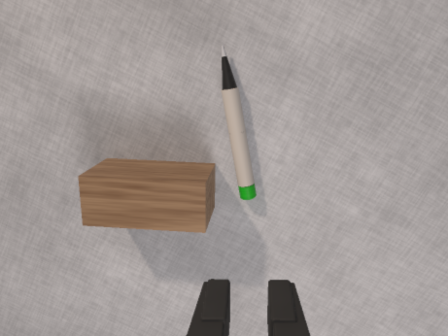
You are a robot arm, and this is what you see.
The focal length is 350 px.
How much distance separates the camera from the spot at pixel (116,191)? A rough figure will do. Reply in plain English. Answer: Its depth is about 0.22 meters.
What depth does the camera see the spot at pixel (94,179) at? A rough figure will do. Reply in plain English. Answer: The camera is 0.22 meters from the spot at pixel (94,179).
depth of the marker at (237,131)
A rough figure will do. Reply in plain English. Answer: The depth is 0.23 meters.
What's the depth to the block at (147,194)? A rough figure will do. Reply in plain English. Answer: That's 0.22 meters.
